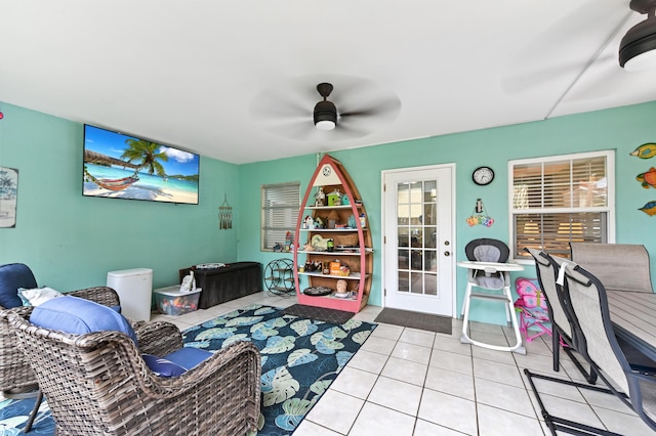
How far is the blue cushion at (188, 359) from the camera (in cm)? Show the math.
Edges: (164, 358), (213, 353)
Real size ≈ 32.7 cm
Size in the image = √((213 − 164)² + (358 − 353)²) = 49 px
Focal length ≈ 250 px
Distance = focal length × real size / size in the image = 250 × 32.7 / 49 = 166.8 cm
